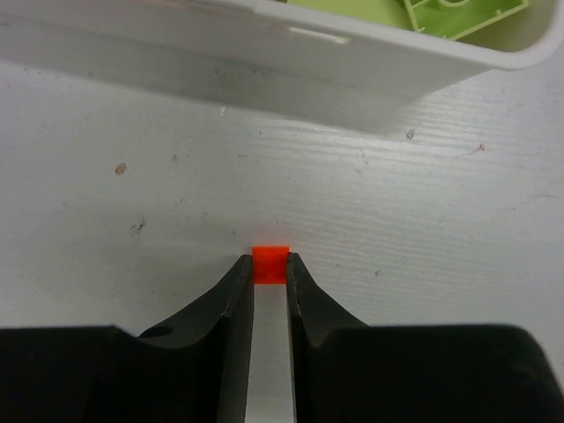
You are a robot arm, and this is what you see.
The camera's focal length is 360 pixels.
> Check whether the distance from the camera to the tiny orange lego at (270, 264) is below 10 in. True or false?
True.
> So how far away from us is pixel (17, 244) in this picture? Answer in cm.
About 16.0 cm.
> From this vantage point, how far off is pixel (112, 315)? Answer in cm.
Its depth is about 16.2 cm.
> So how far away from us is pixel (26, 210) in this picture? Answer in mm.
Its depth is about 159 mm.
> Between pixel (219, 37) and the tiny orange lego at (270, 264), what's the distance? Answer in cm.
It comes to 9.1 cm.
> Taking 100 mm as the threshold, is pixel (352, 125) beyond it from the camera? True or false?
True.
